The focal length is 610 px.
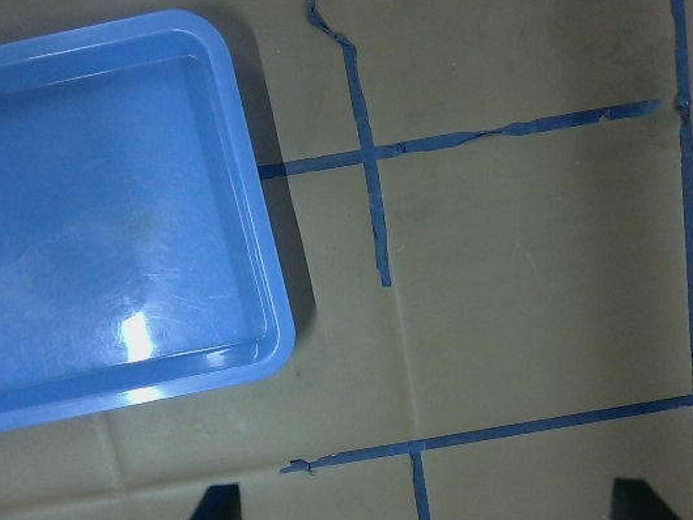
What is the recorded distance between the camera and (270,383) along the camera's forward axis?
0.493 metres

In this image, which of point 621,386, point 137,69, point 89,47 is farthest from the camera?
point 621,386

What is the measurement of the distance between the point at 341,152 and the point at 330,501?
291 mm

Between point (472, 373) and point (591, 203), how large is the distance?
6.42 inches

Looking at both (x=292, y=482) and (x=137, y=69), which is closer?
(x=137, y=69)

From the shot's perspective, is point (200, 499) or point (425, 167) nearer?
point (425, 167)

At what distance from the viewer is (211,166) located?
46.1 cm

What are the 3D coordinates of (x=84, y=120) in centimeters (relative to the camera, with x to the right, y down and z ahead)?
(-19.1, -10.2, 45.7)

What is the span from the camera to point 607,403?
491 millimetres

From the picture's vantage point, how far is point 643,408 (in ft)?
1.610

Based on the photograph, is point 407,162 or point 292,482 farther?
point 292,482

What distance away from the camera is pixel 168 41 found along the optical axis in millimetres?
424

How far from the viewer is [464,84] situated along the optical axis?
446 mm

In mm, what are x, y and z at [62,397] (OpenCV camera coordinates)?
(-218, 106, 475)

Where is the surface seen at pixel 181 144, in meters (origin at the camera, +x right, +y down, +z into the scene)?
(-0.122, -0.085, 0.459)

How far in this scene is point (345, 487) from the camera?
510mm

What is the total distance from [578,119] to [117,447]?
44.9 cm

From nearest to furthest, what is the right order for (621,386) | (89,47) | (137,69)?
(89,47)
(137,69)
(621,386)

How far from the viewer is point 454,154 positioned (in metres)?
0.456

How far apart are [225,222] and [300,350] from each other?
116 mm

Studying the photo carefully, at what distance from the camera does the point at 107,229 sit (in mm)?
471

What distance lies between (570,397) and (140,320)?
352 millimetres

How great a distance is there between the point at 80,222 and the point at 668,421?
498 millimetres
